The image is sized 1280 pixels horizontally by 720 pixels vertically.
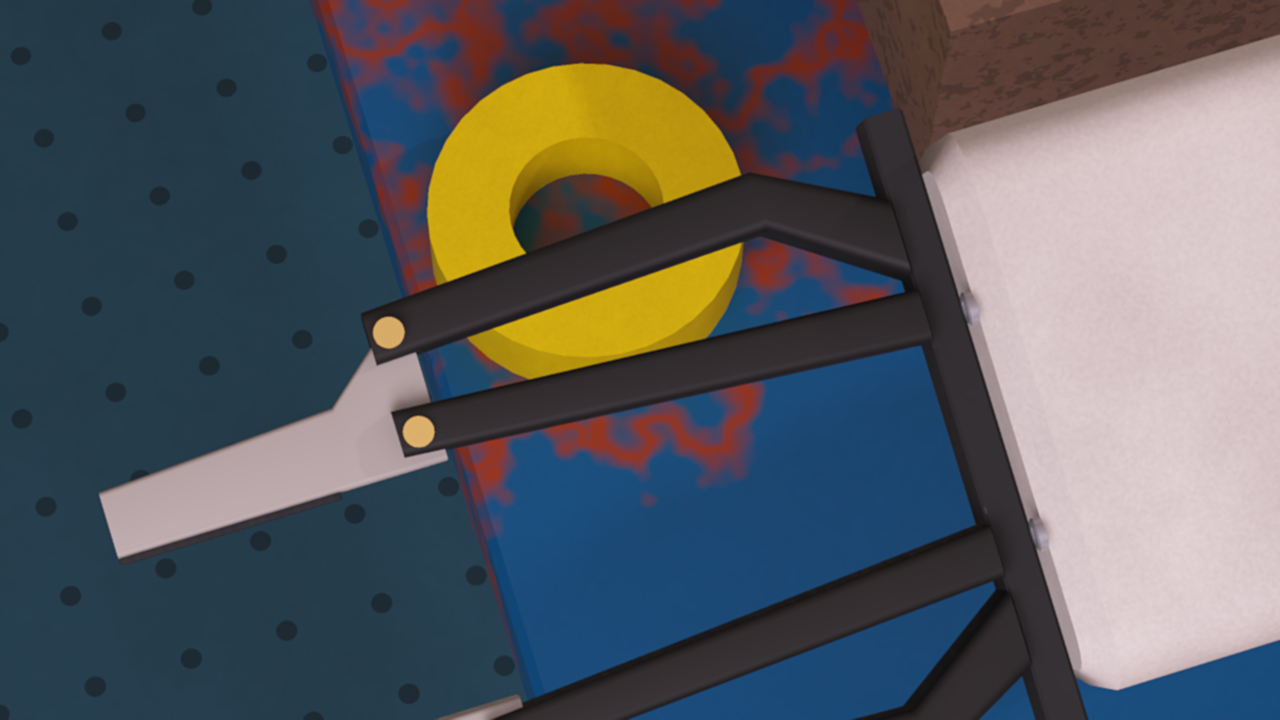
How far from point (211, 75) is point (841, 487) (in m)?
1.09

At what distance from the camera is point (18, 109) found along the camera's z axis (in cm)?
189.9

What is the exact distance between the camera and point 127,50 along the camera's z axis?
6.266ft

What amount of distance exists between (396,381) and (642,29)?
300 millimetres

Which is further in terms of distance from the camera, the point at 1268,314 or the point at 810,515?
the point at 810,515

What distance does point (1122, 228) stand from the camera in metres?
0.60

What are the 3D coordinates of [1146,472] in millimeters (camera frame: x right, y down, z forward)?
(73, 16, 595)

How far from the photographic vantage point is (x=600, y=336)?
847 millimetres

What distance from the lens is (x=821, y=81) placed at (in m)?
0.89

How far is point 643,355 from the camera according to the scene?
604 millimetres

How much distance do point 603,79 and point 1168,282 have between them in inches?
11.32

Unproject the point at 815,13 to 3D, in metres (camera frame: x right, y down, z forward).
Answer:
(0.038, -0.075, 0.894)

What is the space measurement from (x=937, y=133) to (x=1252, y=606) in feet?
0.90

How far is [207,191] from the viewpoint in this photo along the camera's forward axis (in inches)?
74.23

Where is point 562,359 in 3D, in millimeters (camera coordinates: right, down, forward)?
(-16, 0, 848)

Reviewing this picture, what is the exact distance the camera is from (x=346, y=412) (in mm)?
604

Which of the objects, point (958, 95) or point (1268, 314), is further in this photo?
point (958, 95)

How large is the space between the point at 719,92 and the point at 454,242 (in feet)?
0.24

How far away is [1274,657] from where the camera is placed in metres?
0.84

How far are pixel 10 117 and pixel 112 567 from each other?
22.3cm

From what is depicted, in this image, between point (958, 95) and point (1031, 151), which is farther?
point (958, 95)
